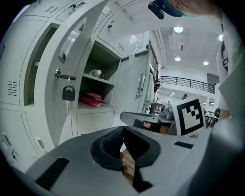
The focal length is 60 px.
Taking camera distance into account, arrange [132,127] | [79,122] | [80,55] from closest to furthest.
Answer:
[132,127] < [80,55] < [79,122]

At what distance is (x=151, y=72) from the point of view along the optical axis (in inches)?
129.08

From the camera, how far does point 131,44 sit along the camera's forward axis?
0.587m

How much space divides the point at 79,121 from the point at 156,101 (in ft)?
7.828

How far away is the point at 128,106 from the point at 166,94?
267.01 inches

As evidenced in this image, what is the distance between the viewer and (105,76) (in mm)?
640

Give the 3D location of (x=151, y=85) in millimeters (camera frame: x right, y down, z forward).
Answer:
(589, -233, 1086)

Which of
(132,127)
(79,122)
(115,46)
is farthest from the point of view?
(115,46)

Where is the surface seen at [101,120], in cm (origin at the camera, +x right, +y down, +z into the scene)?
(-15.9, 16.8, 39.9)

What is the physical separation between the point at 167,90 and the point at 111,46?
22.750 feet

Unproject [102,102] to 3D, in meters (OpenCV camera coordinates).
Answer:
(-0.172, 0.047, 0.485)

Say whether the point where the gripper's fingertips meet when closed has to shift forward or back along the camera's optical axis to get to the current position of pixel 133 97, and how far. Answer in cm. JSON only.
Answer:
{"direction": "forward", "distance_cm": 21.6}

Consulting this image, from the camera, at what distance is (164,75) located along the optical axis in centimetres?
532.4

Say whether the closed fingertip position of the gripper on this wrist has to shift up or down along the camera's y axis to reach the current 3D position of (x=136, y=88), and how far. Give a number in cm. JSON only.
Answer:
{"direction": "up", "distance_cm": 10.1}

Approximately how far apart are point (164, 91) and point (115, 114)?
22.211 ft

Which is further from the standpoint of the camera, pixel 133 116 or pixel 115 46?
pixel 115 46

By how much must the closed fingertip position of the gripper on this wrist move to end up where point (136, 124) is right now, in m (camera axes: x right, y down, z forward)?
(0.021, 0.005, 0.004)

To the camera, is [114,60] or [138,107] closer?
[138,107]

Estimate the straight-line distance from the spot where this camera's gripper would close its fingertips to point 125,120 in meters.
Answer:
0.022

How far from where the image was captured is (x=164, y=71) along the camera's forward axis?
17.338 ft

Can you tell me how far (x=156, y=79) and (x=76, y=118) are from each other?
1.678 meters

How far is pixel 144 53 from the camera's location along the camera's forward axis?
28.7 centimetres

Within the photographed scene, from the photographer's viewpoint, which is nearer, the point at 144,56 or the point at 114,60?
the point at 144,56

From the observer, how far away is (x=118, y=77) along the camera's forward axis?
438mm

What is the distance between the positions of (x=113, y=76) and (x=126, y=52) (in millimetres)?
263

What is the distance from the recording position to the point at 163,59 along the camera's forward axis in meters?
4.235

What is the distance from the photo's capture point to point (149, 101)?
1.116 metres
